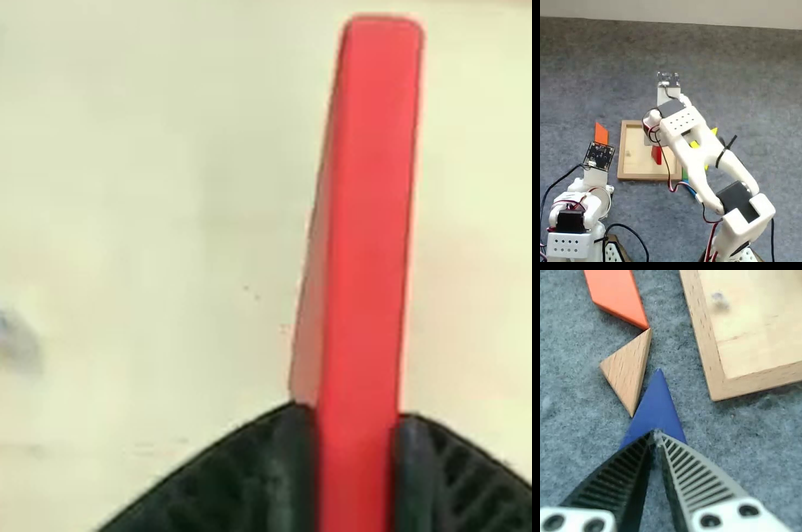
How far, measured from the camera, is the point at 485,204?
14.9 centimetres

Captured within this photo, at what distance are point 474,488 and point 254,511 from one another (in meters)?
0.022

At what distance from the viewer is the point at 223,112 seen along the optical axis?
15.5cm

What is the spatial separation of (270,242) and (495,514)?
67 mm

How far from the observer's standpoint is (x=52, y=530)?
0.183 metres

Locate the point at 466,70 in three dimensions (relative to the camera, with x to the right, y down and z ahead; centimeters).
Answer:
(2.7, -2.7, 14.4)

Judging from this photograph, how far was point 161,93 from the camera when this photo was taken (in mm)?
156

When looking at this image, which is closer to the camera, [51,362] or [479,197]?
[479,197]

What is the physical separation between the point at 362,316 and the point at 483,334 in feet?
0.154

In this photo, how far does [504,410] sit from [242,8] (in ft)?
0.229

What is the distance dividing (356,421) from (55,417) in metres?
0.076

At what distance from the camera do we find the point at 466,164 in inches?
5.84

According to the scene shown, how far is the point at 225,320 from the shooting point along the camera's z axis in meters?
0.166

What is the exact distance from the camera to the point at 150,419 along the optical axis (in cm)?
17.4

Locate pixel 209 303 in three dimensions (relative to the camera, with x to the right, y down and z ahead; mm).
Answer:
(-9, 6, 166)

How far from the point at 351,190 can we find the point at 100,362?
0.247 ft

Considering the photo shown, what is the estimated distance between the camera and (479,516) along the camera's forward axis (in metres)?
0.103

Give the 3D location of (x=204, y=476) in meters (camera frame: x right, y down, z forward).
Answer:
(-0.006, 0.021, 0.109)

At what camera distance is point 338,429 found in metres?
0.115
